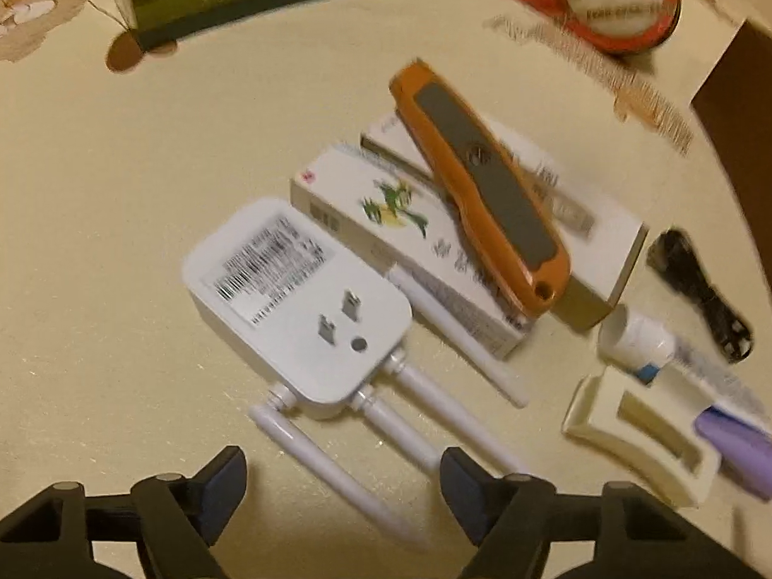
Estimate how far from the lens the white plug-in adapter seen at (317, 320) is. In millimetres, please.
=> 180
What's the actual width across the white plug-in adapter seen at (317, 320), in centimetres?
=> 6.0
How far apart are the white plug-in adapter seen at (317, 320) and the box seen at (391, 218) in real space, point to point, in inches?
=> 2.4
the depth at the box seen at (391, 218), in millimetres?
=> 205
